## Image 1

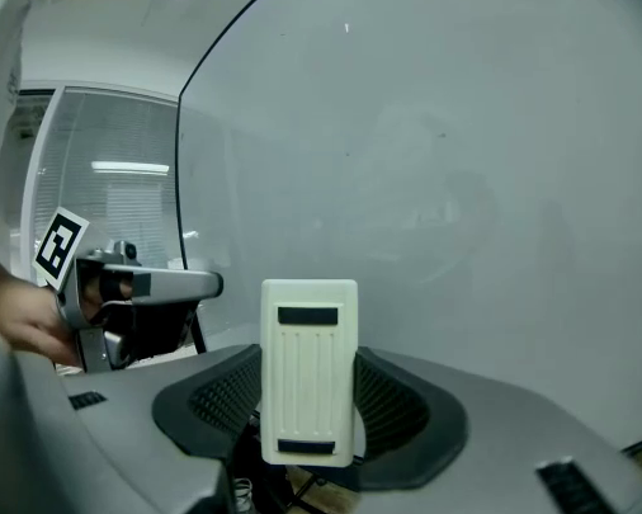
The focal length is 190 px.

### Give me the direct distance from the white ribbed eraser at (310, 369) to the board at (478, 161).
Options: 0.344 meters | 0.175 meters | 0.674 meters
0.175 meters

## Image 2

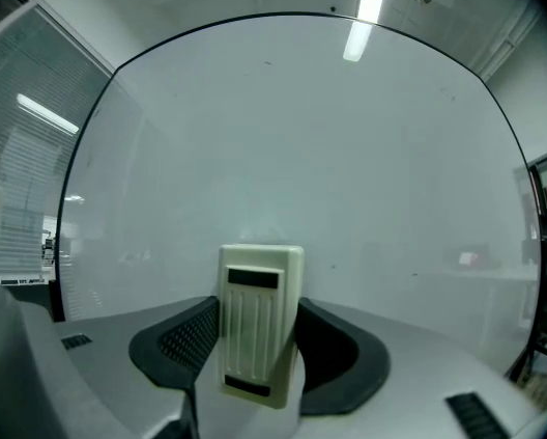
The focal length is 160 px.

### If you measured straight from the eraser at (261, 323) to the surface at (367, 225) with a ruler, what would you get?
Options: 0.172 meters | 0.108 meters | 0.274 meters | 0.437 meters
0.108 meters

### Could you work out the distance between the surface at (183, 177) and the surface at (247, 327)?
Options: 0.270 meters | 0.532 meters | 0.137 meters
0.137 meters

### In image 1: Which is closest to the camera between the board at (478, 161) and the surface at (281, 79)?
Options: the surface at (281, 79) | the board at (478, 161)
the board at (478, 161)

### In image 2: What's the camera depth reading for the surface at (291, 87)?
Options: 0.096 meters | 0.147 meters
0.147 meters

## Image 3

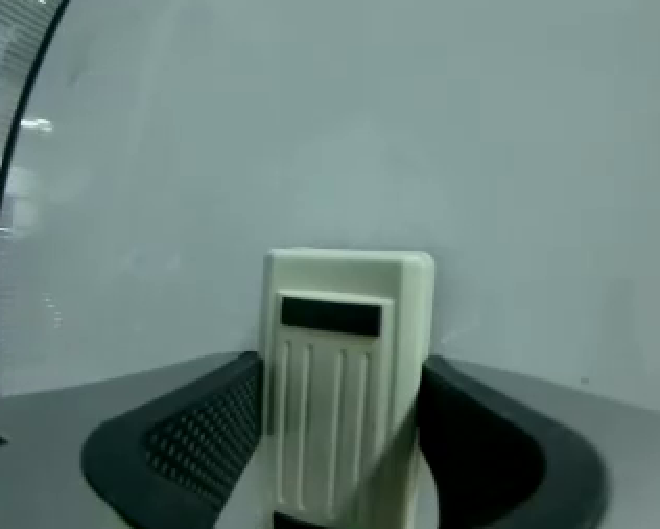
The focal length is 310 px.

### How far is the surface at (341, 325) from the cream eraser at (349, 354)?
0.009 meters

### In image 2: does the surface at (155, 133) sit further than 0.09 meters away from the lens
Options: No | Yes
Yes

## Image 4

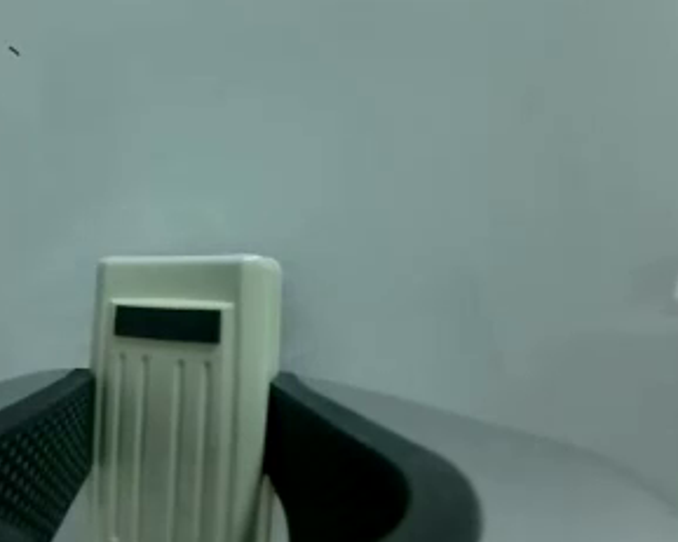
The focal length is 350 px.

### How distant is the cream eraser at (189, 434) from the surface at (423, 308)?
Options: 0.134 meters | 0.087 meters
0.087 meters

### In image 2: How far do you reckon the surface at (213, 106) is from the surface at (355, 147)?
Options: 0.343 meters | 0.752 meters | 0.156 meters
0.156 meters

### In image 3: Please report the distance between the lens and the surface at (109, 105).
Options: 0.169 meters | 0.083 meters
0.169 meters

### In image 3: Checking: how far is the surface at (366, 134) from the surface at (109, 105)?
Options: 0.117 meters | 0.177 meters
0.177 meters

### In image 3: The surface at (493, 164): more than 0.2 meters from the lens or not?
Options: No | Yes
No

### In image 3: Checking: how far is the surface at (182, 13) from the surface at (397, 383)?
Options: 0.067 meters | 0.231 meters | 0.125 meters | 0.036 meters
0.231 meters

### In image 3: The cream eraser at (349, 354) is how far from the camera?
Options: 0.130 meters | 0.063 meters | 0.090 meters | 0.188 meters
0.090 meters

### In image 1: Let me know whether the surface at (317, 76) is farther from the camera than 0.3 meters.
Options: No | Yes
No

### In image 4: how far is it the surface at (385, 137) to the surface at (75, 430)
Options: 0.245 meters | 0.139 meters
0.139 meters

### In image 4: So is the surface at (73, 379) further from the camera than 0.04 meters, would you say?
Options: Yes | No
Yes

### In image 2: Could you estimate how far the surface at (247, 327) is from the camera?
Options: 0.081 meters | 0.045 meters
0.081 meters

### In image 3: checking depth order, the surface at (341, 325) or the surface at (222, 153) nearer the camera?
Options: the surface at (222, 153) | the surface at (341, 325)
the surface at (341, 325)

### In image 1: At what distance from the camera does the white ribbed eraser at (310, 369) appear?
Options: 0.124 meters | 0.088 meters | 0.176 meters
0.088 meters

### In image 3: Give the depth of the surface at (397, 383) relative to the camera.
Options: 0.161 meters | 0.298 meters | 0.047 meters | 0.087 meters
0.087 meters

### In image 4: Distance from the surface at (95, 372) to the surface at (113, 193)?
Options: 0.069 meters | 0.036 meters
0.069 meters

